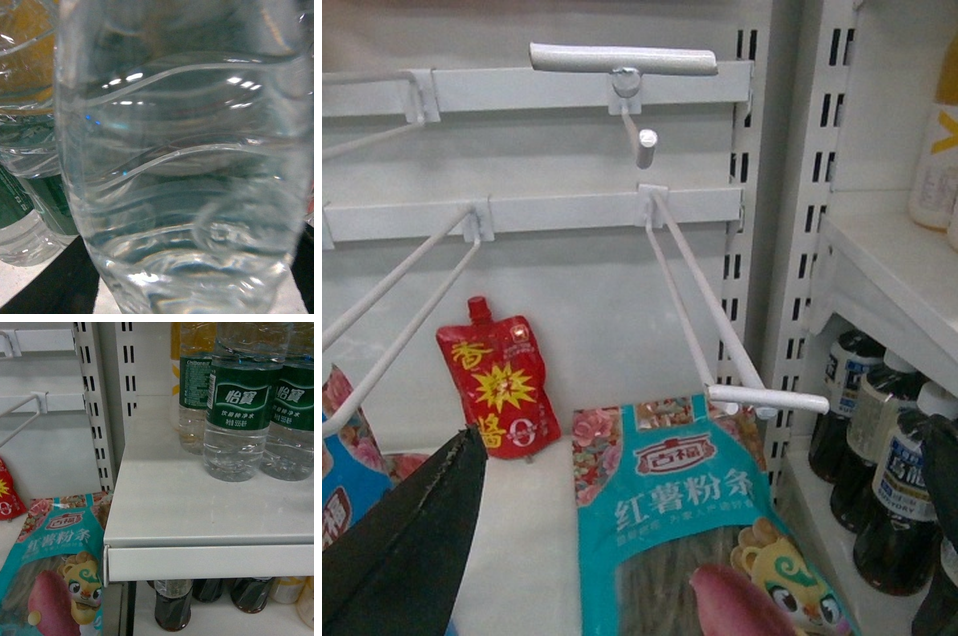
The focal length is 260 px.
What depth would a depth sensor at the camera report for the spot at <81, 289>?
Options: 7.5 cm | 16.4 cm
7.5 cm
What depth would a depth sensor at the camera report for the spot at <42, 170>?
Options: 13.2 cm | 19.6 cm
13.2 cm
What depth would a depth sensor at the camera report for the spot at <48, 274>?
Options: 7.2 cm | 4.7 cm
7.2 cm
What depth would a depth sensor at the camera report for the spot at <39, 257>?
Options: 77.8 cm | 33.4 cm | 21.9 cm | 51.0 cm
21.9 cm
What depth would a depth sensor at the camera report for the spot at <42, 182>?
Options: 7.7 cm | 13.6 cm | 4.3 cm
13.6 cm
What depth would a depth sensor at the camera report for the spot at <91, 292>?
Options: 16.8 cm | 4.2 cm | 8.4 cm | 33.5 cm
8.4 cm
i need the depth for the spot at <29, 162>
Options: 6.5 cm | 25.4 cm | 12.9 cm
12.9 cm
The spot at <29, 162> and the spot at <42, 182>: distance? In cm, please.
1.4 cm
